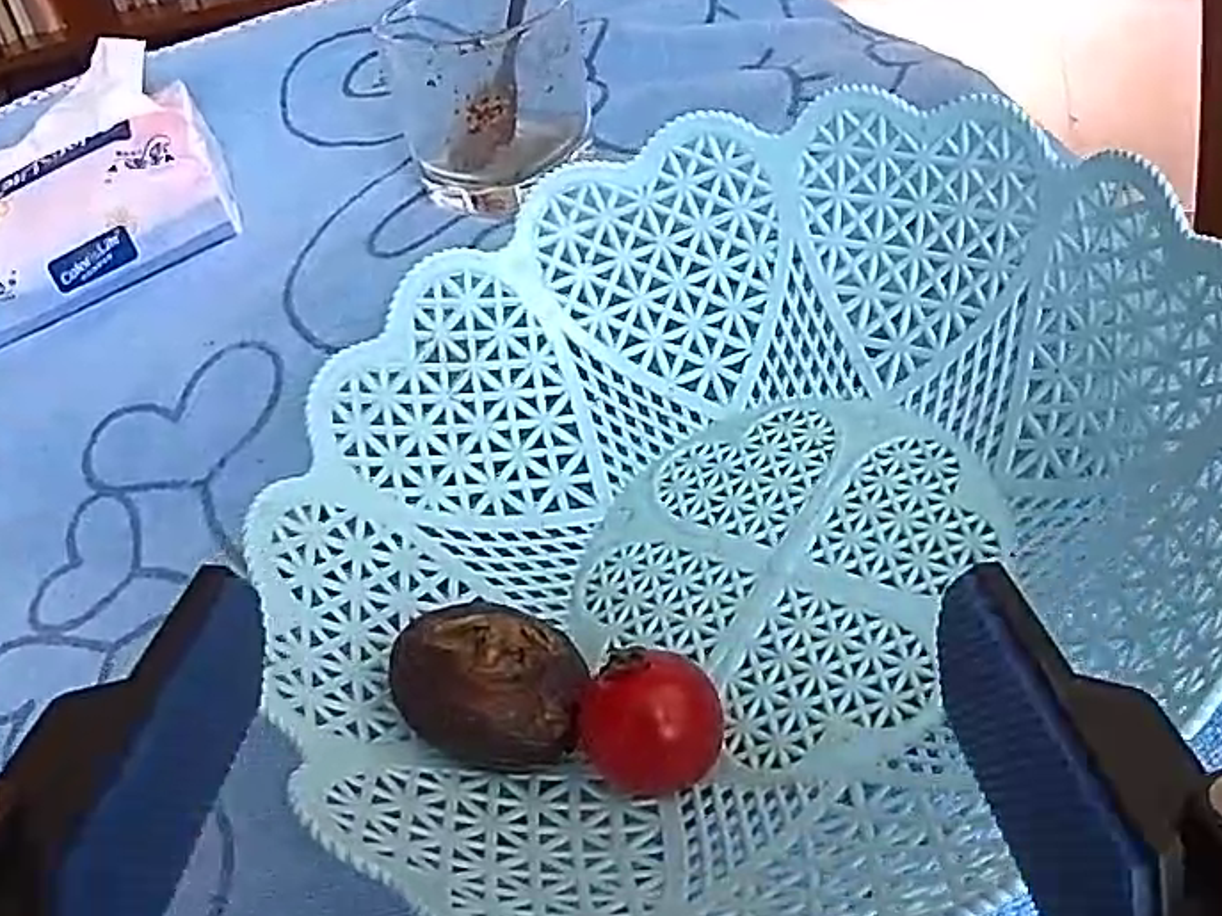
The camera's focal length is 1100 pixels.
**In the picture, is the light blue lattice basket at (x=746, y=390) further left or further right than the dark fruit at (x=479, y=678)?**
Right

**From what you can see, is the small red fruit at (x=648, y=719) narrow enough to fit between fingers opened to 4 centimetres? Yes or no?**
Yes

**Please state whether the light blue lattice basket at (x=746, y=390) is down or up from the dark fruit at (x=479, y=678) in the image frame.**
Up

**Moving the light blue lattice basket at (x=746, y=390) toward the small red fruit at (x=648, y=719): up or down, as seen in the picture?**
Down

